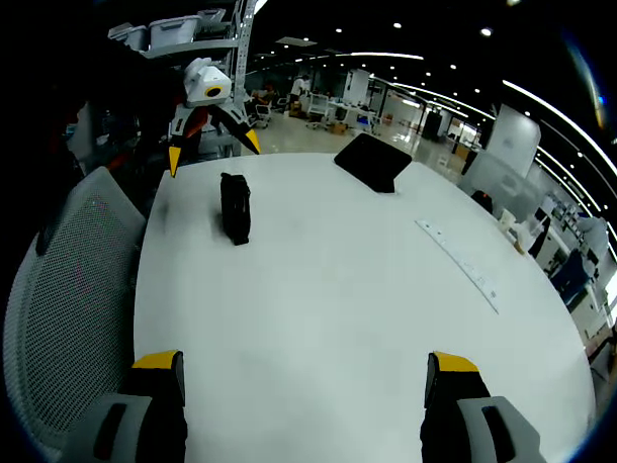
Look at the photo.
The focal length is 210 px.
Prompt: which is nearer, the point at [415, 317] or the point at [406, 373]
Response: the point at [406, 373]

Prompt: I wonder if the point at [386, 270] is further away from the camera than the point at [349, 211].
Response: no

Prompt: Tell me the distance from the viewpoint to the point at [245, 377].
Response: roughly 17.2 cm

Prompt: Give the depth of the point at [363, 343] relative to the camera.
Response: roughly 21.9 cm

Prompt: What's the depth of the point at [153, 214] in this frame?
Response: roughly 35.5 cm

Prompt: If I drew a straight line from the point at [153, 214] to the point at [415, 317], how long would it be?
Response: roughly 50.2 cm

